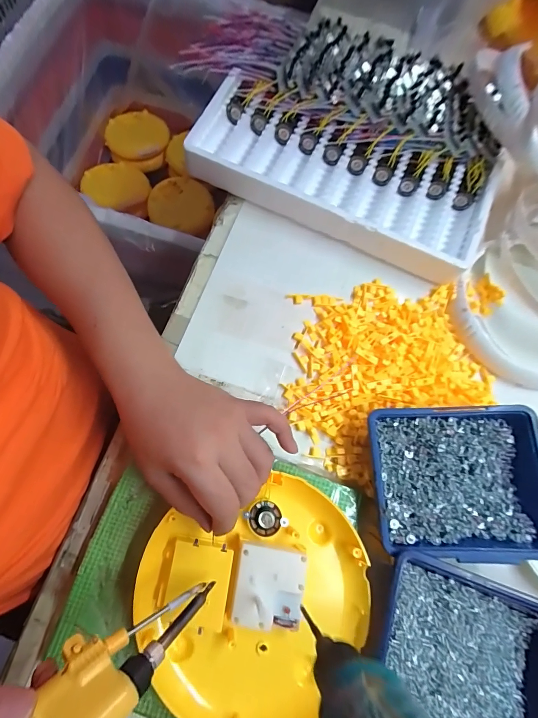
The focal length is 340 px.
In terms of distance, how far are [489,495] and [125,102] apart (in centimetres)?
129.0

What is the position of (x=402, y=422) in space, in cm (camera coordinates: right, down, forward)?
(11.7, 5.9, 32.0)

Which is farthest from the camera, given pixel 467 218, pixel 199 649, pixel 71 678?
pixel 467 218

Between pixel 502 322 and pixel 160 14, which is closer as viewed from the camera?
pixel 502 322

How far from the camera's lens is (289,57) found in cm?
42.1

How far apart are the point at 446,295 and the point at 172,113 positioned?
100.5cm

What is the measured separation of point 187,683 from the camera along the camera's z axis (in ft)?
0.809

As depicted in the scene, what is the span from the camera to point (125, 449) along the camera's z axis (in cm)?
31.6

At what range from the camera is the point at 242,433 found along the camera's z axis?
25.4 cm

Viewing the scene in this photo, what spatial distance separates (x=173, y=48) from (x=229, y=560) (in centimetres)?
105.2

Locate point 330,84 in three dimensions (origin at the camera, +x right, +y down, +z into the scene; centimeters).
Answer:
(6.8, -32.4, 41.8)

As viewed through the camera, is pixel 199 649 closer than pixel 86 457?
Yes

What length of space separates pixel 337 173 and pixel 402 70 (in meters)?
0.144

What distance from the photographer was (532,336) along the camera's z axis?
41.9 cm

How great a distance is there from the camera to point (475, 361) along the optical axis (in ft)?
1.294

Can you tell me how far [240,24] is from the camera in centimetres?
43.6

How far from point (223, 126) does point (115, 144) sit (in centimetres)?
88.3

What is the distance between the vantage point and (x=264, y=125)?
421mm

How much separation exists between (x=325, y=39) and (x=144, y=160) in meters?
0.768

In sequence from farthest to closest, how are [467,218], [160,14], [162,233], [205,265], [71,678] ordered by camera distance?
[160,14] > [162,233] > [467,218] > [205,265] > [71,678]

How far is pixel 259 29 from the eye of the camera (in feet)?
1.428

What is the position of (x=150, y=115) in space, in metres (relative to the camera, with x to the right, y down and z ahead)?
(-0.371, -0.739, 1.013)

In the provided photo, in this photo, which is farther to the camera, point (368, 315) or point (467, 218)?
point (467, 218)
